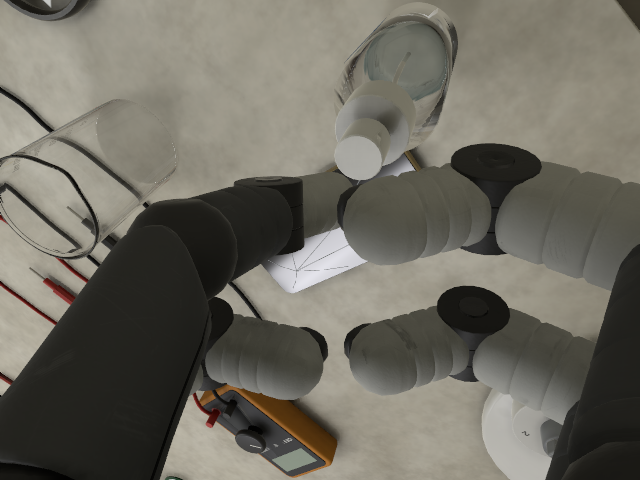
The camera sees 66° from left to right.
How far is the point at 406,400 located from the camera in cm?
43.8

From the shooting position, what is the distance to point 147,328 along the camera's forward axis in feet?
0.198

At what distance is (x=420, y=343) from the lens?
106 millimetres

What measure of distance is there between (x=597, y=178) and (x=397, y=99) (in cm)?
9.6

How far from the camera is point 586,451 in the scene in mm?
50

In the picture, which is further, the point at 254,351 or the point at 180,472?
the point at 180,472

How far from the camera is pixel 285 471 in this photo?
517 millimetres

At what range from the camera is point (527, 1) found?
241 millimetres

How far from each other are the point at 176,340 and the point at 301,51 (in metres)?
0.255

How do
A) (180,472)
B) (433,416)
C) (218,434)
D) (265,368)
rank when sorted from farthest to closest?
(180,472) → (218,434) → (433,416) → (265,368)

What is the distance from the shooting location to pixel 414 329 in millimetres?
108

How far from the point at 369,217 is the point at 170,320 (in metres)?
0.037

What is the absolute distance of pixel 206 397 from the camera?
0.485m

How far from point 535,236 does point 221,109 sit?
27.4 centimetres

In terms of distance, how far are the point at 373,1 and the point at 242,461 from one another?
1.719 feet

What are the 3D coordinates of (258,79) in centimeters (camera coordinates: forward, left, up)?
(30.4, 3.8, 9.9)

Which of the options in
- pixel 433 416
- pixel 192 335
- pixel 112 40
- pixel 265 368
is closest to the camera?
pixel 192 335

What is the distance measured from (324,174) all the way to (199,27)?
21.4 cm

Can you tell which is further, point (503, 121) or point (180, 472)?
point (180, 472)

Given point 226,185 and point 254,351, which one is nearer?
point 254,351

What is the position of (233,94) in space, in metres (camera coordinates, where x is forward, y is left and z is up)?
(0.315, 0.055, 0.093)

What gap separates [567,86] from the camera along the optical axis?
257 millimetres

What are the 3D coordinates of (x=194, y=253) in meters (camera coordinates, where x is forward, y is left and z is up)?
(0.078, 0.020, -0.002)
